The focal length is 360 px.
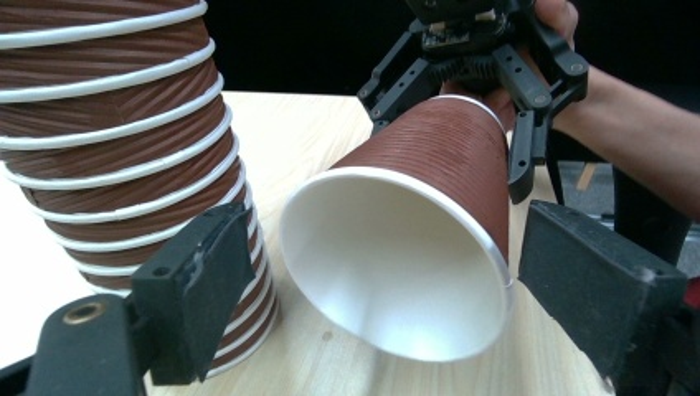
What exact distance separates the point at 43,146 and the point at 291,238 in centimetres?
8.4

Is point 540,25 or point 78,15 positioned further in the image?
point 540,25

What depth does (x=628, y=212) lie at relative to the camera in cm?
38.5

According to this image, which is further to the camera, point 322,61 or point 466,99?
point 322,61

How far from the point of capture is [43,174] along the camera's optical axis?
0.121 metres

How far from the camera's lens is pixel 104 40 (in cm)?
10.7

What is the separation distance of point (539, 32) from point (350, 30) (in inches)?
19.48

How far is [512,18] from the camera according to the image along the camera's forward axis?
19.8 centimetres

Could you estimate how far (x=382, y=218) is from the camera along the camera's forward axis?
0.461 feet

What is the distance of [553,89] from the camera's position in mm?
174

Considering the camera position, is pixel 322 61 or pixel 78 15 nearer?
pixel 78 15

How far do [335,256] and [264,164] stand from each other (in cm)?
27.5

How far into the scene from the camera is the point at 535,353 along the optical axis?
0.201 metres

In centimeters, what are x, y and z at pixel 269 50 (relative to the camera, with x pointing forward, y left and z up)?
(67.0, 15.1, 27.8)

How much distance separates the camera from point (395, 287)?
146 millimetres

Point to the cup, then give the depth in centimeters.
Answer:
(397, 273), 14.6 centimeters

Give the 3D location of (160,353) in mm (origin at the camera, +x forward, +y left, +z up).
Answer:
(68, 36, -30)

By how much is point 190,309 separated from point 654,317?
0.271ft
